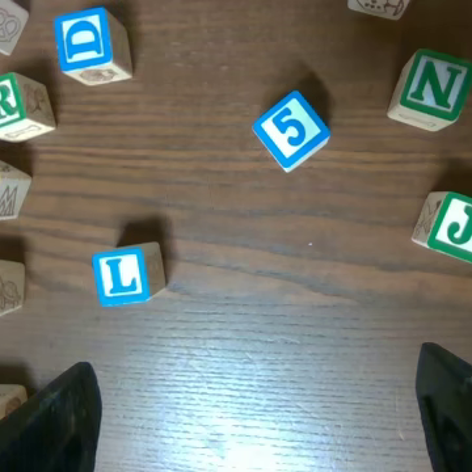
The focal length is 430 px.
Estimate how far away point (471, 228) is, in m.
0.210
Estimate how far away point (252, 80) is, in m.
0.248
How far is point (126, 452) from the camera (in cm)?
28.0
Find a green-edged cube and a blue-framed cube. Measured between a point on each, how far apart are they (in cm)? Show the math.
Green-edged cube: at (11, 102), depth ≈ 23.7 cm
Blue-framed cube: at (291, 130), depth ≈ 21.8 cm
Offset across the image ≈ 15.7 cm
Depth offset = 23.7 - 21.8 = 1.9 cm
Straight-line distance = sqrt(offset across the image^2 + depth offset^2) = sqrt(15.7^2 + 1.9^2) = 15.8 cm
